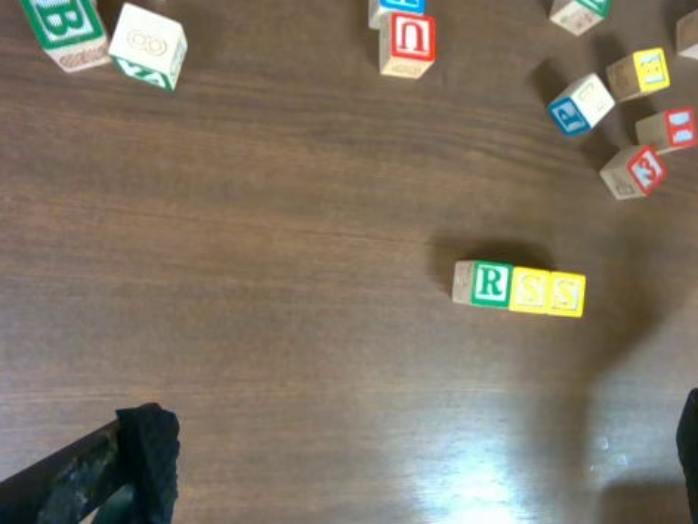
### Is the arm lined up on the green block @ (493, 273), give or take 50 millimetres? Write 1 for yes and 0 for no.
0

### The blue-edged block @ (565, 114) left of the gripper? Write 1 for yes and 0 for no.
0

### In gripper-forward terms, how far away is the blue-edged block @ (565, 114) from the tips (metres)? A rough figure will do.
0.31 metres.

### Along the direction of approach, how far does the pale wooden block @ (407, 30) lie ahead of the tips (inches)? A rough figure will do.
11 inches.

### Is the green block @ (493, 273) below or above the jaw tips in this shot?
Above.

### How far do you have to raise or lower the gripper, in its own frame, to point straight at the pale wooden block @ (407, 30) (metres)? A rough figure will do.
0.07 metres up.

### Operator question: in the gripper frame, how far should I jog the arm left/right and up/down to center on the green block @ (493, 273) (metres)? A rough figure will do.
0.05 metres right and 0.08 metres down.

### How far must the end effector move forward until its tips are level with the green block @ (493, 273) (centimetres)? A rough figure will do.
22 centimetres.

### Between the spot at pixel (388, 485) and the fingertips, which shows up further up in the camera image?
The fingertips.

